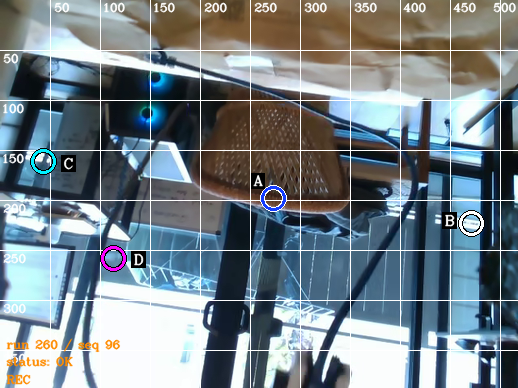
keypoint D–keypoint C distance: 70 centimeters
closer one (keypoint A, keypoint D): keypoint A
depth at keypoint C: 245 centimeters
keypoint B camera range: 263 centimeters
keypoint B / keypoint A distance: 168 centimeters
